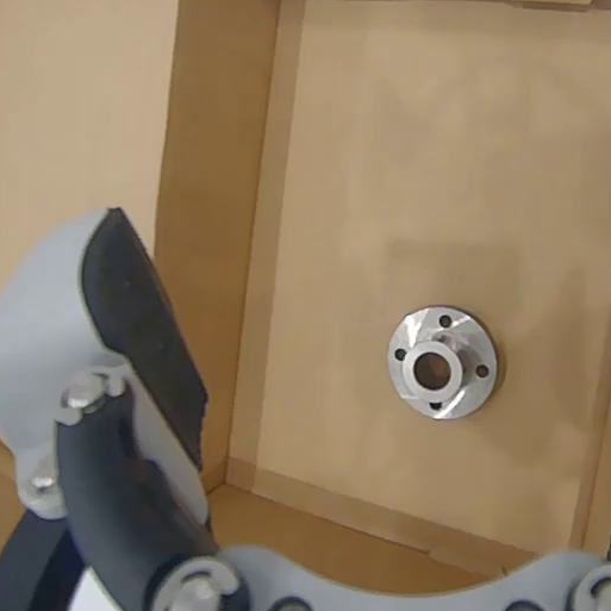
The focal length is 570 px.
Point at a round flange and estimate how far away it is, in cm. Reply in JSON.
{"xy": [444, 369], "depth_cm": 27.1}
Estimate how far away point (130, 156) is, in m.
0.269
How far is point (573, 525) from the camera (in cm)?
25.9
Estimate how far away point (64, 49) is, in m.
0.297
